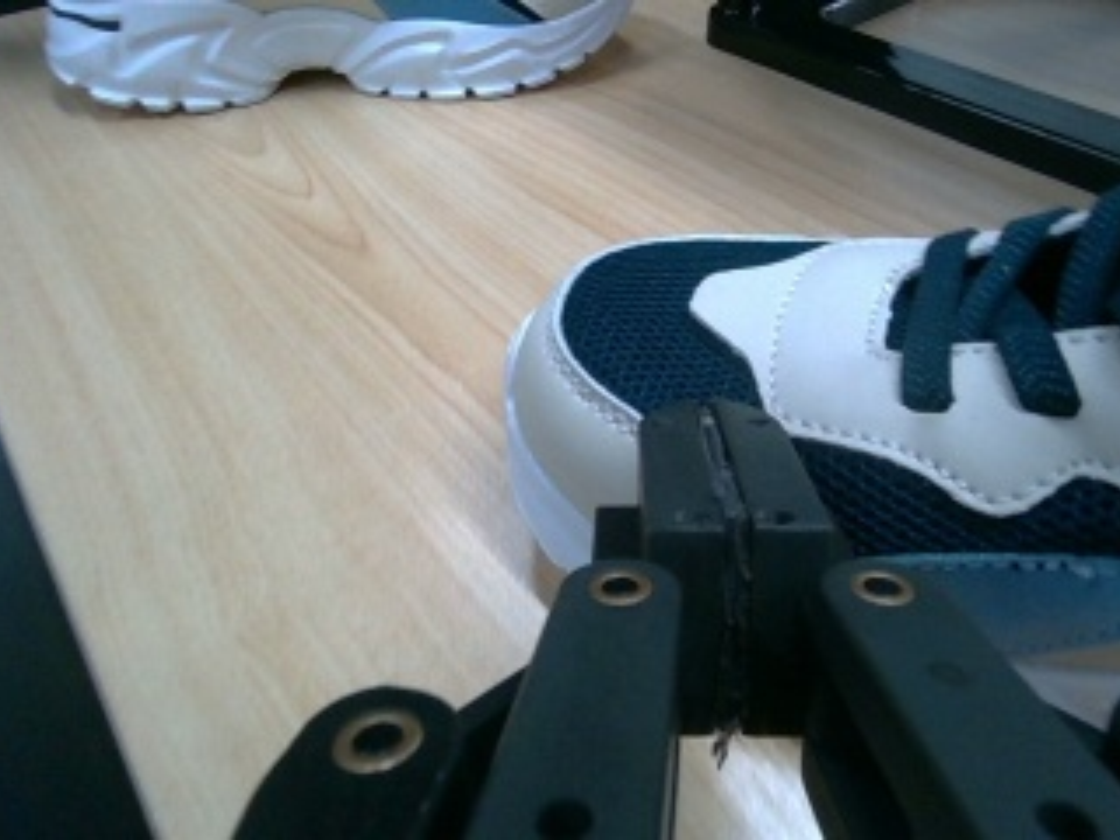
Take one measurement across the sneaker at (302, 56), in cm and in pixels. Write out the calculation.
Real size ≈ 19.5 cm
Edges: (50, 56), (582, 56)
Size in the image = 582 − 50 = 532 px
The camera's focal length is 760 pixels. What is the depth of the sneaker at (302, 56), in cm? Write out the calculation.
Distance = focal length × real size ÷ size in the image = 760 × 19.5 ÷ 532 = 27.9 cm
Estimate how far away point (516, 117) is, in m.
0.281
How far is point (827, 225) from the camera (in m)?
0.229
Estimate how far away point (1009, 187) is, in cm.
24.2
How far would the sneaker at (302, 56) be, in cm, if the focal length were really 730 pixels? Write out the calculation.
Distance = focal length × real size ÷ size in the image = 730 × 19.5 ÷ 532 = 26.8 cm
